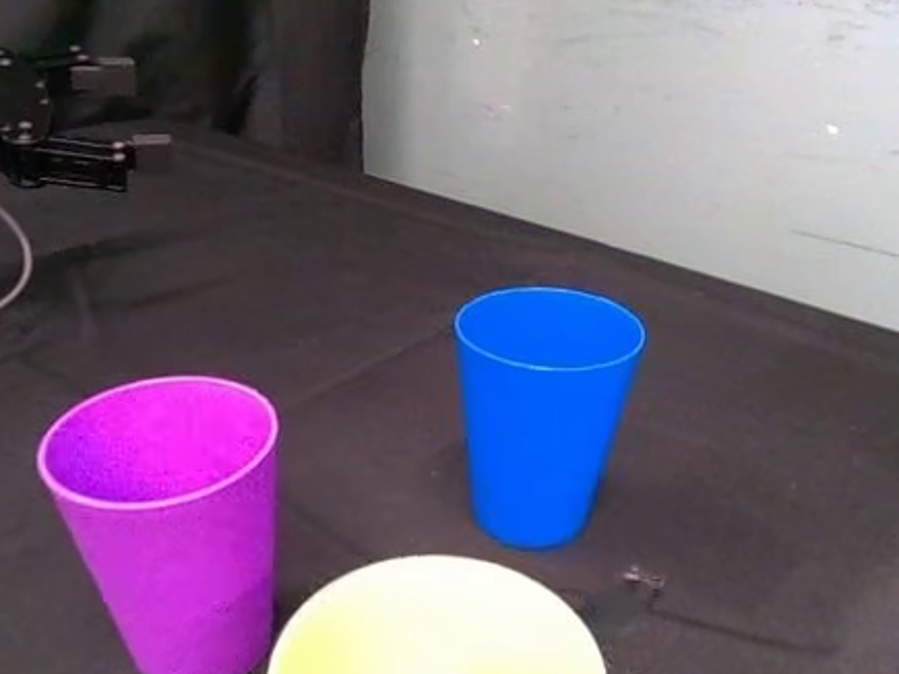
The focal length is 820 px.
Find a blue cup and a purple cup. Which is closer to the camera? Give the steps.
Blue cup: pixel (563, 331), depth ≈ 30.8 cm
Purple cup: pixel (160, 468), depth ≈ 25.6 cm
Comparison: 25.6 < 30.8
Closer: purple cup
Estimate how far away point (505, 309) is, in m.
0.30
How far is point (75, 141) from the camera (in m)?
0.39
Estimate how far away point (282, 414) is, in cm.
38.4
